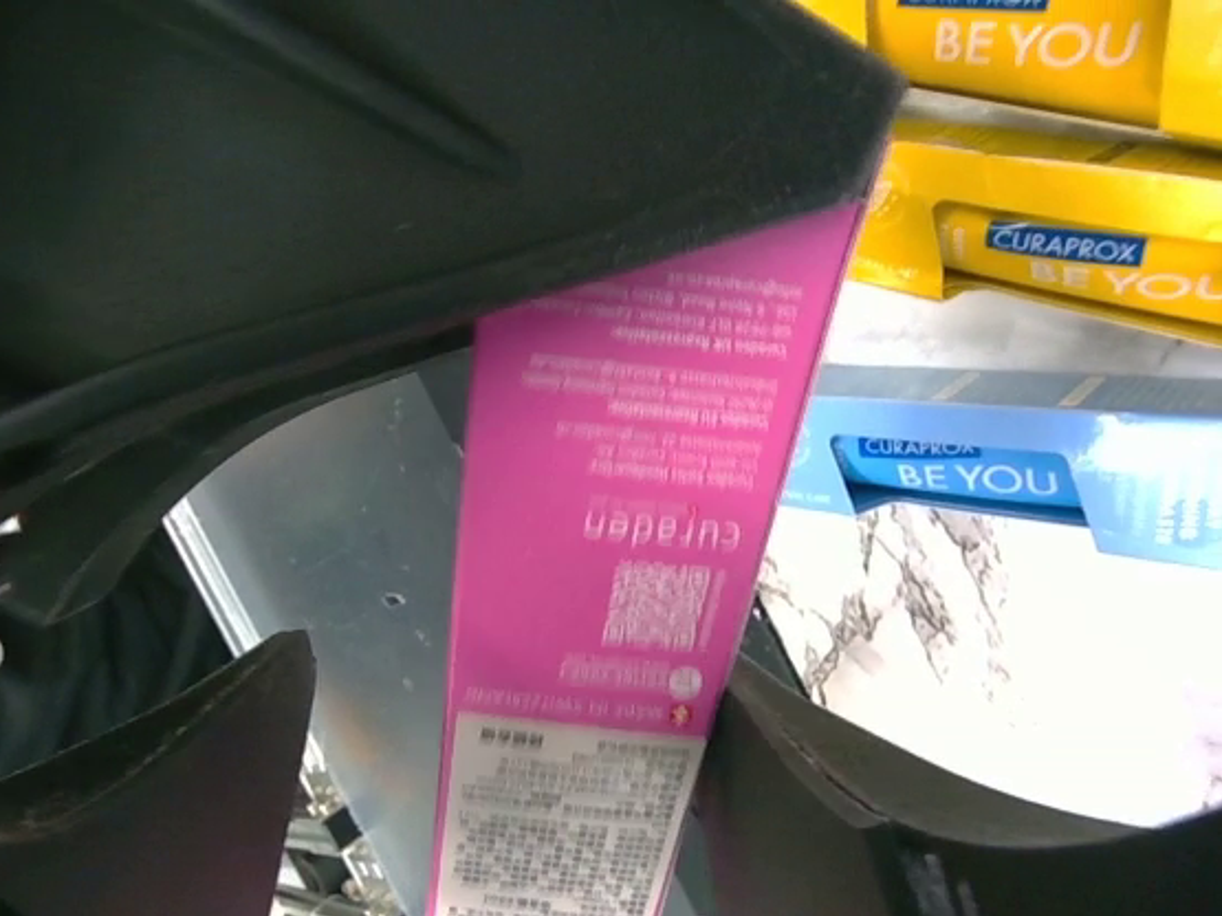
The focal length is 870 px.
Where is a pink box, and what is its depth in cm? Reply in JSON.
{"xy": [637, 406], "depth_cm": 9.7}
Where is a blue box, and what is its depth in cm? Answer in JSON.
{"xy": [1110, 456], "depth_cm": 19.9}
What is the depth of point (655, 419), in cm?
9.7
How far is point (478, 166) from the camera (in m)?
0.079
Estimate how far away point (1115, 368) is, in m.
0.221
